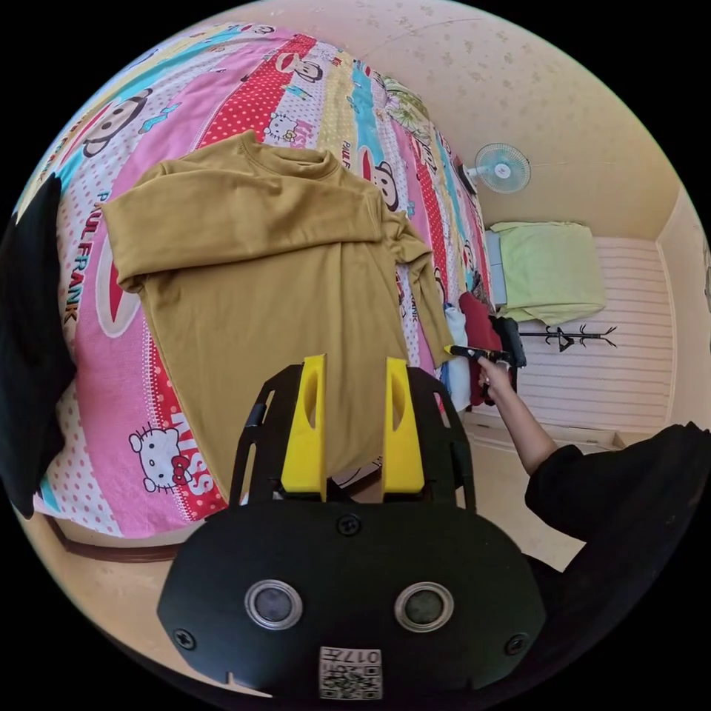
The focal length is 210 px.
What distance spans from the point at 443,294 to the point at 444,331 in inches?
5.93

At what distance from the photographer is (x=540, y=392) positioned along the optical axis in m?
1.847

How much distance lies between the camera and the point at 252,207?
0.196 metres

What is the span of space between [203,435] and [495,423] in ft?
9.591

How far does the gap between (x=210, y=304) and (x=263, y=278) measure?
7.3 centimetres

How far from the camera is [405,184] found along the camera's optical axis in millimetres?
476

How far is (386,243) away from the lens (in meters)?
0.401

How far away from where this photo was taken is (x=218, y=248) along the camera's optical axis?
0.177m

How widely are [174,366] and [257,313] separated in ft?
0.376

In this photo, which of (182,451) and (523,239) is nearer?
(182,451)

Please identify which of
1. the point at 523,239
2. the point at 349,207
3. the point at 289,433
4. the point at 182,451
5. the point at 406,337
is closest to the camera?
the point at 289,433

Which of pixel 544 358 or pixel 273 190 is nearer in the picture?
pixel 273 190

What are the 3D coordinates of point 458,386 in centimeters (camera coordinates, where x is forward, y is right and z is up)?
(59.7, 30.9, -7.7)

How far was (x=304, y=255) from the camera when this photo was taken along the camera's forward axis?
0.884 ft

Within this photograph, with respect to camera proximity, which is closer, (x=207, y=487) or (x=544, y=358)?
(x=207, y=487)

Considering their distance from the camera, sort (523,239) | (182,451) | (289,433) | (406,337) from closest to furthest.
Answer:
(289,433) < (182,451) < (406,337) < (523,239)

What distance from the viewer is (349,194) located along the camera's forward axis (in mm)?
315

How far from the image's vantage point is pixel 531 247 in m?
1.400

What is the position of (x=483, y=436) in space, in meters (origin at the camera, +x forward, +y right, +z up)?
(1.939, 1.352, -0.806)

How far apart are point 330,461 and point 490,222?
8.262ft

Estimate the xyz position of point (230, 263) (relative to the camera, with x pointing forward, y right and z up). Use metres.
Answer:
(0.202, -0.151, 0.116)

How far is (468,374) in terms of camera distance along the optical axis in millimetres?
590

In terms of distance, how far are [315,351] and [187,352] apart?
0.165m
